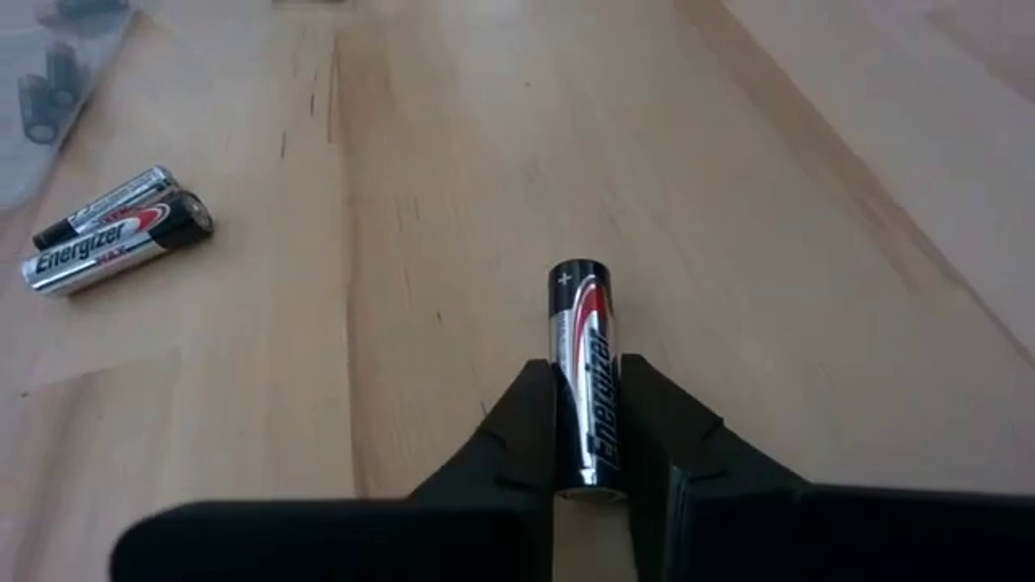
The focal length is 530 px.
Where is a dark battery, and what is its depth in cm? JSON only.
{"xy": [41, 120], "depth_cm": 20.3}
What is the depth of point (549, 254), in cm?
13.4
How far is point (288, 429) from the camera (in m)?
0.121
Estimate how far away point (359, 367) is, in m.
0.126
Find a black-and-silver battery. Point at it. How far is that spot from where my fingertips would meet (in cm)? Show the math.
Where the fingertips would meet: pixel (569, 387), depth ≈ 11.0 cm
Black-and-silver battery: pixel (164, 227), depth ≈ 15.1 cm
Forward = object depth - fingertip depth = 15.1 - 11.0 = 4.1 cm
Right of the fingertips ≈ -11.4 cm
Down from the fingertips ≈ -3.9 cm
Distance = √(forward² + right² + down²) = √(4.1² + (-11.4)² + (-3.9)²) = 12.7 cm
